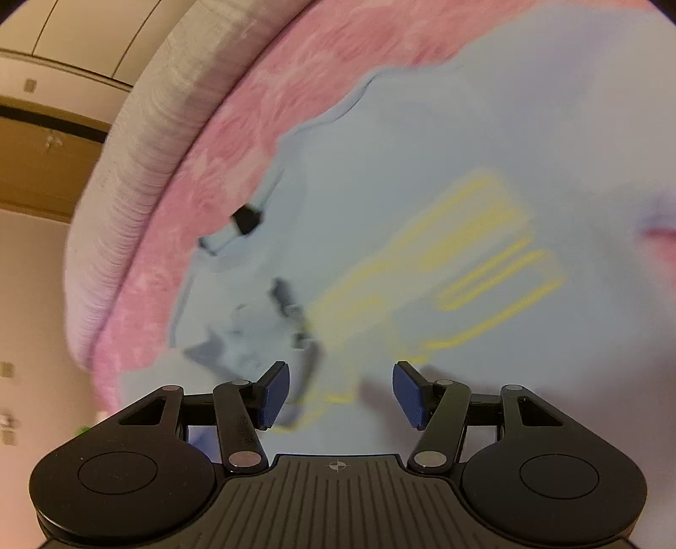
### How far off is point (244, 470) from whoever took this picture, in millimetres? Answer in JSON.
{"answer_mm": 55}

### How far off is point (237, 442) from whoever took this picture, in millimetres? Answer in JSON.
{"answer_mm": 64}

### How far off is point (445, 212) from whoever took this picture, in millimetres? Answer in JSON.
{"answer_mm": 196}

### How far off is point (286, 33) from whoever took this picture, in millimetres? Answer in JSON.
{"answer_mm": 351}

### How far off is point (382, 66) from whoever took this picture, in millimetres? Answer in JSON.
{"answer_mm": 250}

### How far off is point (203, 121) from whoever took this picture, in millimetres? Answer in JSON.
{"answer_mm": 436}

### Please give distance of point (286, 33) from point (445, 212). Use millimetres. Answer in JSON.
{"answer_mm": 399}

